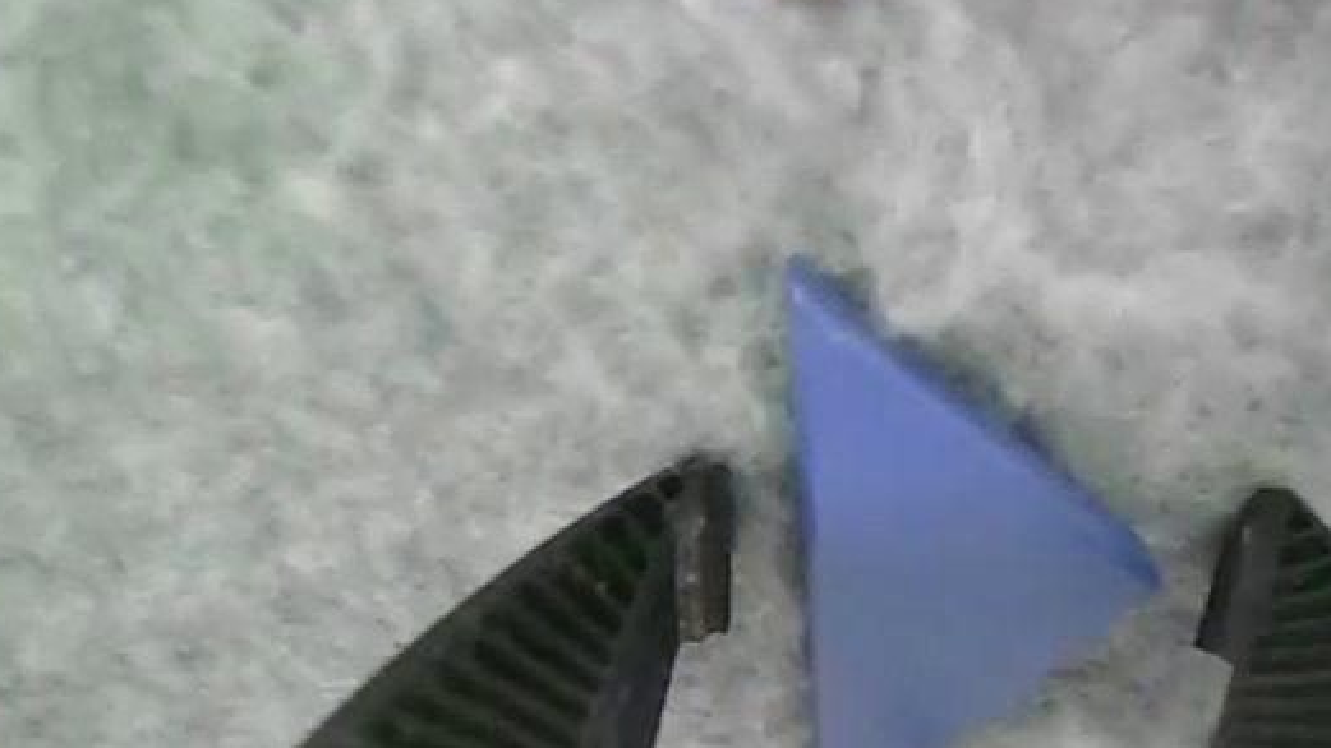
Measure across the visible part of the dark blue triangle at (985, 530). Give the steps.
True span ≈ 3.0 cm
Edge pixels: (801, 545), (1122, 519)
Apparent span = √((1122 - 801)² + (545 - 519)²) = 322 px
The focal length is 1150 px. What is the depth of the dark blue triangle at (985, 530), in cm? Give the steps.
Distance from the camera = focal length · true span / apparent span = 1150 · 3.0 / 322 = 10.7 cm
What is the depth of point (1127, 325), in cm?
10.5
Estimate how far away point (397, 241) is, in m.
0.104
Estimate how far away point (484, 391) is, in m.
0.111
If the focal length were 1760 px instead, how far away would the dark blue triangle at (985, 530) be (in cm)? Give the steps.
Distance from the camera = focal length · true span / apparent span = 1760 · 3.0 / 322 = 16.4 cm
